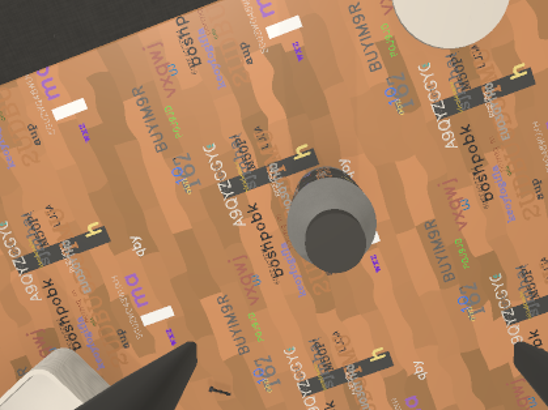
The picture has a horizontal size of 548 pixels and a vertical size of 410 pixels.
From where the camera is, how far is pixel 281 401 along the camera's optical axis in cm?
41.3

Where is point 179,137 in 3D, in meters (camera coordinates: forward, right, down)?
(0.385, -0.075, -0.055)

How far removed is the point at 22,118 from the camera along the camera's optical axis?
0.393 metres

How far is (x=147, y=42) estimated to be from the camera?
1.232ft

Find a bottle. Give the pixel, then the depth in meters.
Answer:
(331, 227), 0.228 meters

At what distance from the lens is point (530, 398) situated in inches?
15.54

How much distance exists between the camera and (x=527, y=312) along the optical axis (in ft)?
1.258

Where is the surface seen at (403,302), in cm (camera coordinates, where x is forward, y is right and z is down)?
(39.1, 10.9, 8.2)

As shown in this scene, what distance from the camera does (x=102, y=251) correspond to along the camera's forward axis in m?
0.405

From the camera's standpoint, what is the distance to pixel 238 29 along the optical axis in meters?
0.368

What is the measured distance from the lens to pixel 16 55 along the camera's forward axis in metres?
1.346

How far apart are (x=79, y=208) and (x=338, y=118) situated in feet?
0.735

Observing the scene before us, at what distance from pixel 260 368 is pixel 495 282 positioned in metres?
0.210
